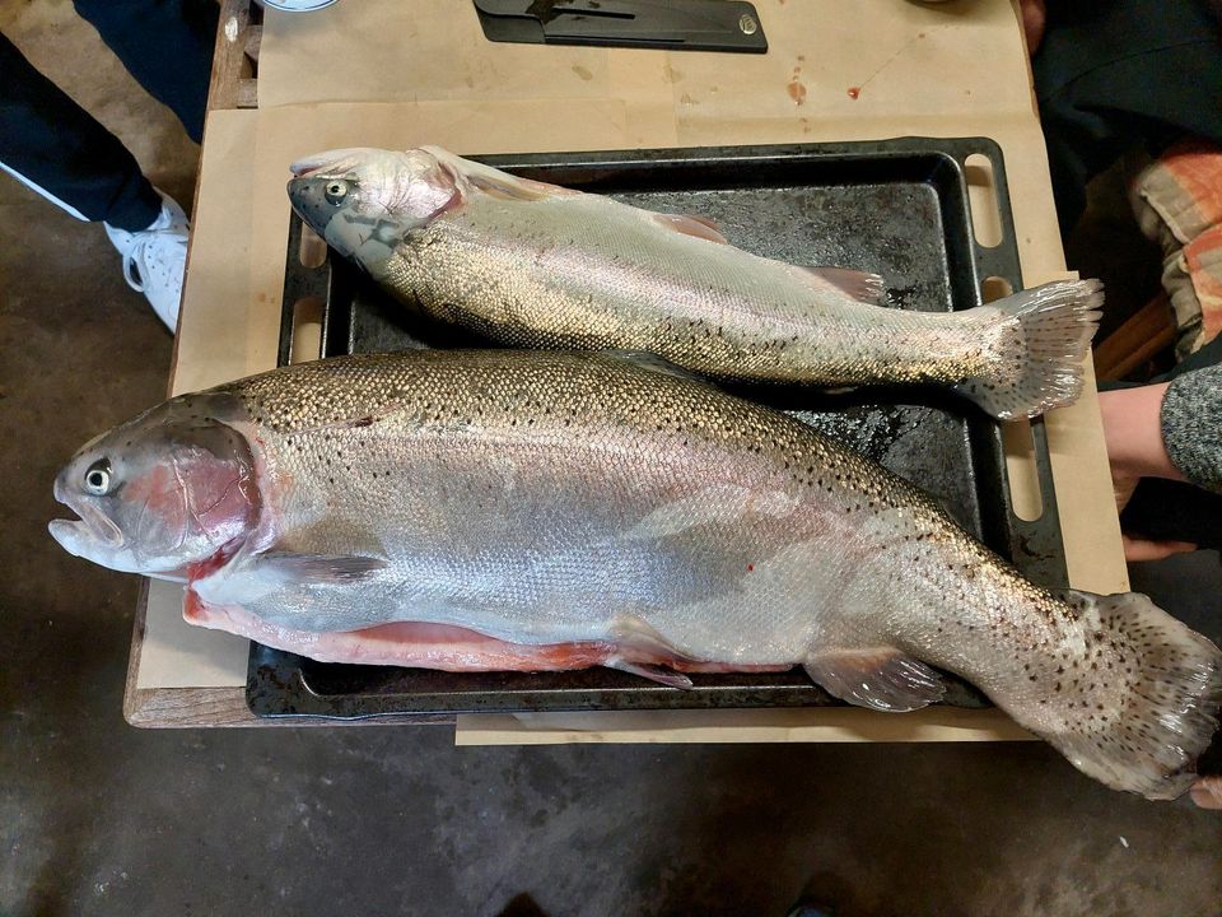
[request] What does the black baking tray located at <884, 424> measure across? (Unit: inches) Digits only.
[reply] 16.9
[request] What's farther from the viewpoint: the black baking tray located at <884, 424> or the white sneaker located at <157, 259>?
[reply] white sneaker
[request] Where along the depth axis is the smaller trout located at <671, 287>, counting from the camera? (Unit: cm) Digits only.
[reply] 51.9
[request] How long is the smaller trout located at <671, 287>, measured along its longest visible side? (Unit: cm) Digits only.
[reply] 47.5
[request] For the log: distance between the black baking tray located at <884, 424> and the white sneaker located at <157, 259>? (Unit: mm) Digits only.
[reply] 666
